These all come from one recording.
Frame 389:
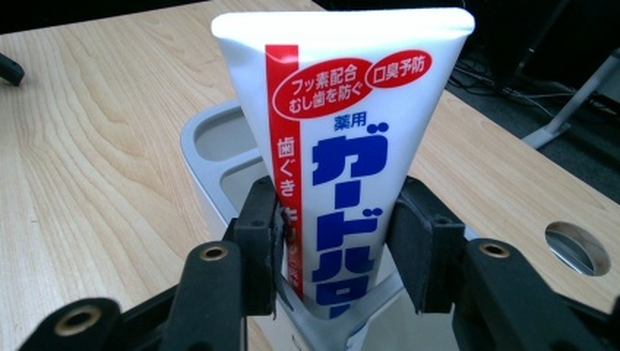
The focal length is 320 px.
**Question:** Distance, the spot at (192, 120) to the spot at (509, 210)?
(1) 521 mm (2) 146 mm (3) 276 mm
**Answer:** (3)

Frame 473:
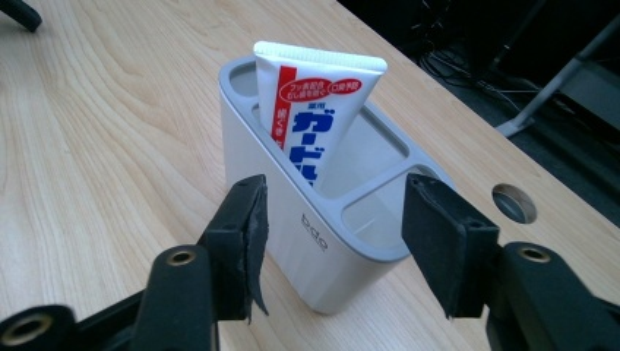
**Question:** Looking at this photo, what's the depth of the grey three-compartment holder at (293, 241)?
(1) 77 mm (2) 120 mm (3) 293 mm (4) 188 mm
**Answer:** (4)

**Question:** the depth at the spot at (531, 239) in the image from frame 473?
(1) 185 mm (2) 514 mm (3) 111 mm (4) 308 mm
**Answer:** (4)

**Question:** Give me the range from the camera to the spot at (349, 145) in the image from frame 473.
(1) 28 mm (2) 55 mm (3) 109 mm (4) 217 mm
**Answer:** (4)

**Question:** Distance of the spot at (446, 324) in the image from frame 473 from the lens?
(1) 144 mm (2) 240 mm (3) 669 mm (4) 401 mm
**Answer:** (2)

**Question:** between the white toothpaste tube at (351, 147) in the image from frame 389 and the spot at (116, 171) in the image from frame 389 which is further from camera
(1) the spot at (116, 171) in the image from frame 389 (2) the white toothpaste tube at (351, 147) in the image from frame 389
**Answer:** (1)

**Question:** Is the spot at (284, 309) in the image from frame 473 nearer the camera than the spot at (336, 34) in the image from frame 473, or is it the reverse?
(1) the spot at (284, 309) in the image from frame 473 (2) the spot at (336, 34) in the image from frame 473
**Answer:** (1)

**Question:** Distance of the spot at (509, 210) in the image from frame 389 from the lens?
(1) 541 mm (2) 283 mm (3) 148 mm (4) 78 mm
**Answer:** (2)

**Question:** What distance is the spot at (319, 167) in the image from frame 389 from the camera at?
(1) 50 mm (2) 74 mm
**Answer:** (2)

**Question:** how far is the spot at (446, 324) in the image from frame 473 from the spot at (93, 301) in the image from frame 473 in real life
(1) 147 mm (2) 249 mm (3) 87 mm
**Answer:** (2)

